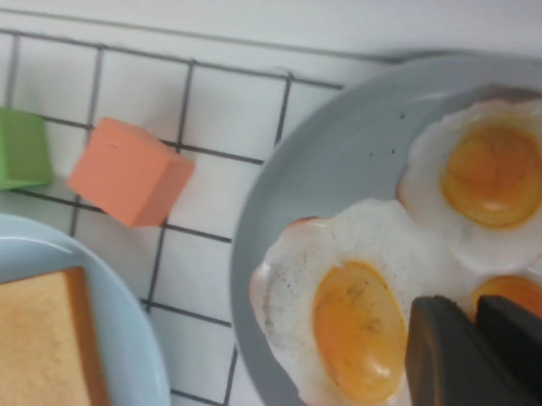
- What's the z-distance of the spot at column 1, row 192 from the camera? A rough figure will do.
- The spot at column 1, row 192 sits 27 cm from the camera.
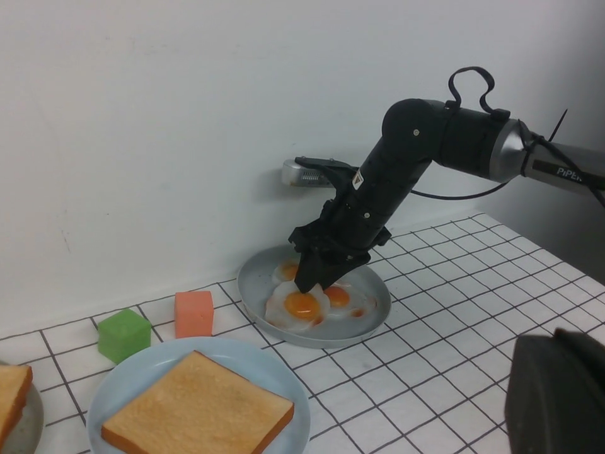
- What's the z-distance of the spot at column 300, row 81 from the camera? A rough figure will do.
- The spot at column 300, row 81 sits 63 cm from the camera.
